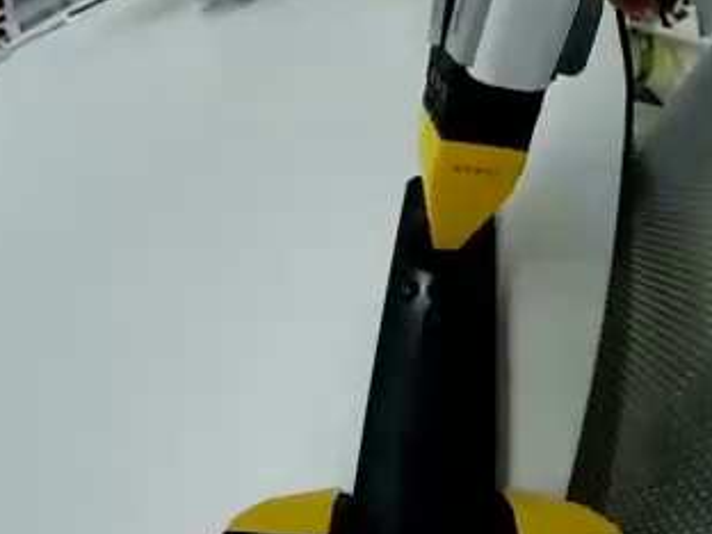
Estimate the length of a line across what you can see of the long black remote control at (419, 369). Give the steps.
True span ≈ 3.7 cm
Endpoints: (375, 365), (496, 376)
Span in the image = sqrt((496 - 375)^2 + (376 - 365)^2) = 121 px
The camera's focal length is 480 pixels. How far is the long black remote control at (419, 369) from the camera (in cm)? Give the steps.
Distance = focal length * true span / span in the image = 480 * 3.7 / 121 = 14.7 cm
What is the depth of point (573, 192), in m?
0.222
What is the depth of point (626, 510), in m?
0.129
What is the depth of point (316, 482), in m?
0.129
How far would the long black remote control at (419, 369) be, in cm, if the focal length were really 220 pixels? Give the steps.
Distance = focal length * true span / span in the image = 220 * 3.7 / 121 = 6.7 cm
